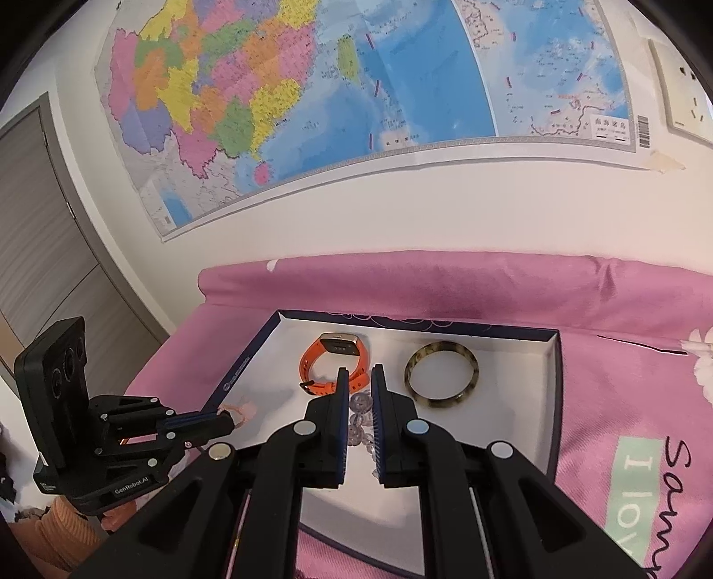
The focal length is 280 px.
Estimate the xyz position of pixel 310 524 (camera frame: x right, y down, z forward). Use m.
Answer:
(-0.035, 0.158, 0.152)

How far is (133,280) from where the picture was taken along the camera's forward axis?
1041 millimetres

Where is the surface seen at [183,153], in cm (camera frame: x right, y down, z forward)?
(-29.5, -26.2, 33.7)

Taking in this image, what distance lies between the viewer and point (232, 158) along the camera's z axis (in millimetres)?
309

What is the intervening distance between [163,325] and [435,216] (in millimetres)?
1488

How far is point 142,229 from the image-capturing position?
24.87 inches

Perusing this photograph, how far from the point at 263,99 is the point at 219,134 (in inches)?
3.96

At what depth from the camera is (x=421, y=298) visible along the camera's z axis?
301 millimetres

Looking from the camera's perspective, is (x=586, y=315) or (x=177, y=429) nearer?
(x=177, y=429)

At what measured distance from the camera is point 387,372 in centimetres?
23.6

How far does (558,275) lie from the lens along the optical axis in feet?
0.675

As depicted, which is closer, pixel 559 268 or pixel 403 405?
pixel 403 405

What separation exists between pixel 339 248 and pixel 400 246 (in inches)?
3.34

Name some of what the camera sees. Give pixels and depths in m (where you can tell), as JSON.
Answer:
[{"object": "watch", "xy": [334, 363]}, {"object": "beads", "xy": [360, 403], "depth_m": 0.125}]

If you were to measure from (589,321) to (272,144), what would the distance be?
40.0cm

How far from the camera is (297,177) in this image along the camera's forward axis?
29.3 cm

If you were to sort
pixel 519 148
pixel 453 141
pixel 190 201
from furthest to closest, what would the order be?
pixel 190 201 > pixel 453 141 > pixel 519 148

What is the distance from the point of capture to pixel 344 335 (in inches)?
10.11
